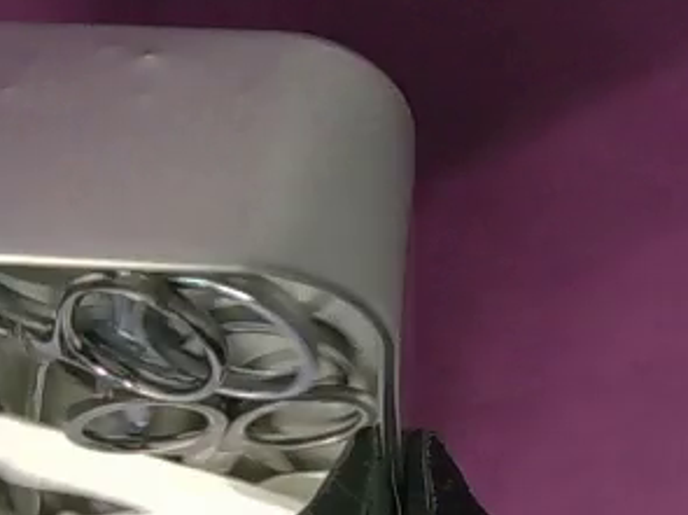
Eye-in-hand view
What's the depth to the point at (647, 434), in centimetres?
21.4 cm
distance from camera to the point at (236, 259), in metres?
0.080 m
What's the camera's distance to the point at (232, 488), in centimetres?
17.8 cm
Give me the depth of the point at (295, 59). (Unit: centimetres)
9.3 cm
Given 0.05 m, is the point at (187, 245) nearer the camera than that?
no
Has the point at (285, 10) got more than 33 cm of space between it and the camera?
no
